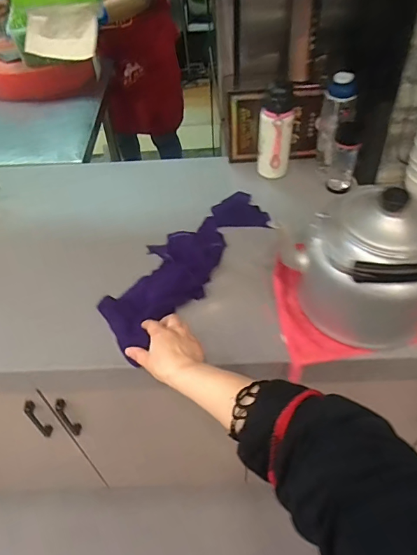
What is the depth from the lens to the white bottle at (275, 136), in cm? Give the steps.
Edges: (279, 82), (271, 179)
True size across the line of sight ≈ 21.5 cm
Apparent size = √((279 − 271)² + (179 − 82)²) = 97 px
Focal length ≈ 420 px
Depth = focal length × true size / apparent size = 420 × 21.5 / 97 = 93.1 cm
